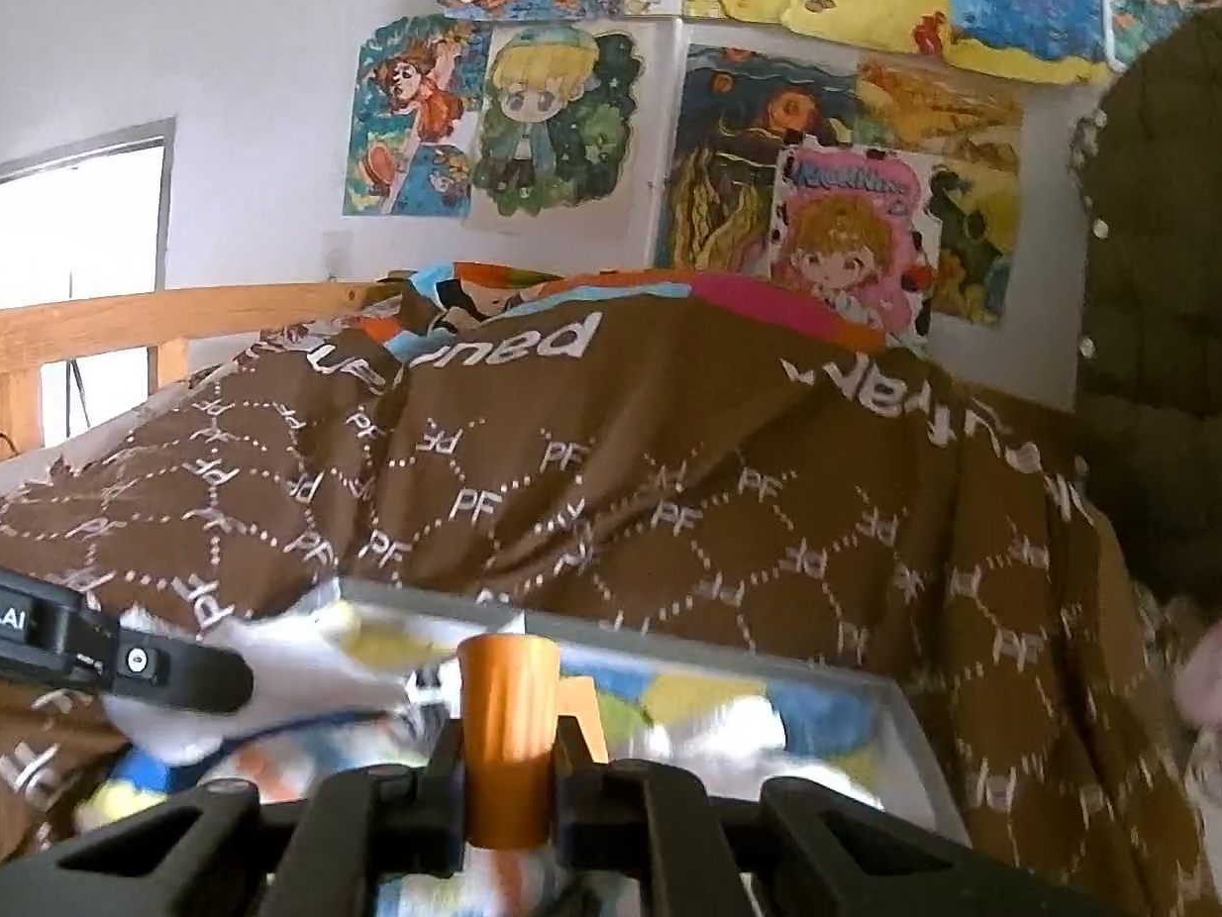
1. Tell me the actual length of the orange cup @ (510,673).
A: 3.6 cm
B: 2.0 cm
A
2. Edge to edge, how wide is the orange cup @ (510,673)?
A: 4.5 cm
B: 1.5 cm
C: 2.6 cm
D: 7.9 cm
B
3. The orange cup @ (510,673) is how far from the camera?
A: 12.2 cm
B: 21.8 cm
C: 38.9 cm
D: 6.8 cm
A
